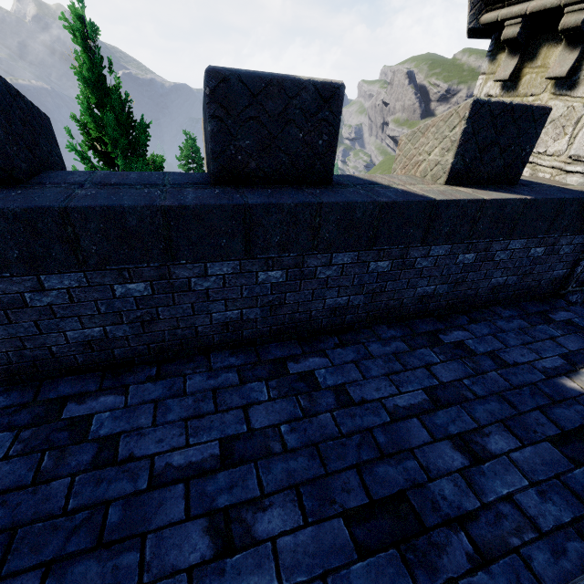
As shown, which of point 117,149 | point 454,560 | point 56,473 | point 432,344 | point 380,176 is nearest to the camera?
point 454,560

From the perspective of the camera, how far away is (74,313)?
8.69 ft

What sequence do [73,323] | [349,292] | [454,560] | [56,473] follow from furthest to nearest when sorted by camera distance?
1. [349,292]
2. [73,323]
3. [56,473]
4. [454,560]

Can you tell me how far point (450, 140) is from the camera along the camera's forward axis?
3.74 metres

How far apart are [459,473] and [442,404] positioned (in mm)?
698

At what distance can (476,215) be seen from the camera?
3.51 m

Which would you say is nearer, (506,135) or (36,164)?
(36,164)

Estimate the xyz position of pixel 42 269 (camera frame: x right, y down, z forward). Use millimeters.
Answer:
(-2028, -182, 2373)

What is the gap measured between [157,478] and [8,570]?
0.85 metres

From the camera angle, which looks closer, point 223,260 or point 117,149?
point 223,260

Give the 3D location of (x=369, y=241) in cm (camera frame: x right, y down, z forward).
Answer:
(85, -56, 322)

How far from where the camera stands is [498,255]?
403cm

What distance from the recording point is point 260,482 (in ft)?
7.40

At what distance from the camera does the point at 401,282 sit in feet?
12.2

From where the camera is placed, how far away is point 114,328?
2.85m

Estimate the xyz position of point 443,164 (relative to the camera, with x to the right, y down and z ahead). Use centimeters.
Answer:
(201, -169, 387)

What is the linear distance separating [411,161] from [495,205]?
1.46m

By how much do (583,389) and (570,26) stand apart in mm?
5146

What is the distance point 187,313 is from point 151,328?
387 millimetres

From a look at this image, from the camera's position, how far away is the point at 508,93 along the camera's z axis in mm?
5496

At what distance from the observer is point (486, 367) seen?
11.4 feet

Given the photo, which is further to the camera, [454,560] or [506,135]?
[506,135]

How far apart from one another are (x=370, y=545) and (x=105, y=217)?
3.07 metres
